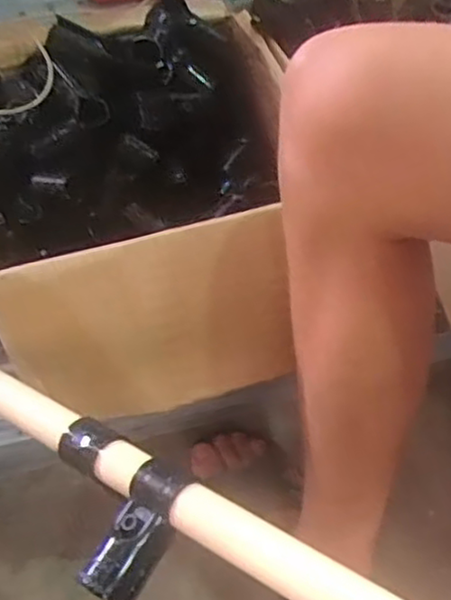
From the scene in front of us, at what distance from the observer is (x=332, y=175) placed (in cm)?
40.0

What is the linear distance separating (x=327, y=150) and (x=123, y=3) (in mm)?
609

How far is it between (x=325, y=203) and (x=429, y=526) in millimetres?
428

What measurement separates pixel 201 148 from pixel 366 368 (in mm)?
311

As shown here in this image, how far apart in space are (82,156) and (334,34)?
30.5 centimetres

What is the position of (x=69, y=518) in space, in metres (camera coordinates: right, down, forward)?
(-0.153, 0.219, 0.704)

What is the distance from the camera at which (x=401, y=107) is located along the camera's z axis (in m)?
0.381

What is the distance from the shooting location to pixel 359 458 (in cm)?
49.0

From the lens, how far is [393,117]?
0.381m

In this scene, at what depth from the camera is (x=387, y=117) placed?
15.04 inches

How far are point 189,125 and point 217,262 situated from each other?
0.205 meters

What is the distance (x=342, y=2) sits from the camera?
0.712 m

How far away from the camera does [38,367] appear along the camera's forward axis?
0.531 m

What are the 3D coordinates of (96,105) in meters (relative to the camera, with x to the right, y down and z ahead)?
(-0.114, -0.173, 0.668)

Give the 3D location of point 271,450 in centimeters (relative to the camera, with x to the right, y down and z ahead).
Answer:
(4.7, 15.3, 70.6)

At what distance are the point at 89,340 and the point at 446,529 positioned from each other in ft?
1.366

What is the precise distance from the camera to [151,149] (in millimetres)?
660

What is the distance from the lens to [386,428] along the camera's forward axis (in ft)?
1.554
